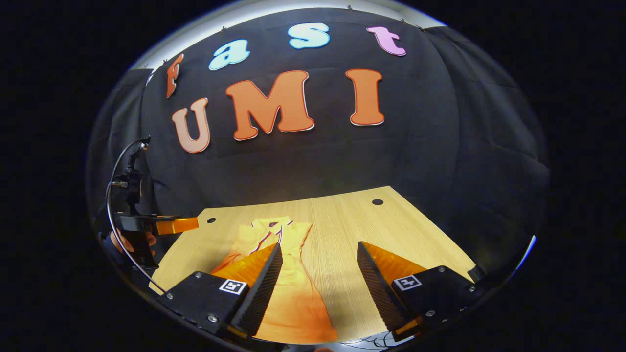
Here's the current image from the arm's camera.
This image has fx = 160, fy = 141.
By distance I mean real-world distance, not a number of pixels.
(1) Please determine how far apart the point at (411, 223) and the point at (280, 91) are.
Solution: about 745 millimeters
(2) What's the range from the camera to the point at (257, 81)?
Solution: about 488 millimeters
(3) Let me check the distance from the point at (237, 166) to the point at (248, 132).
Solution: about 200 millimeters
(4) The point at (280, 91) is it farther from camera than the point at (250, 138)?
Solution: no
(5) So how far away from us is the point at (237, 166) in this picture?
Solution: about 687 millimeters
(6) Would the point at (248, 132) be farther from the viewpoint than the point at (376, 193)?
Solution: no
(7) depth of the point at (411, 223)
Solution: about 458 millimeters
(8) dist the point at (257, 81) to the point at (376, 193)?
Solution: about 796 millimeters
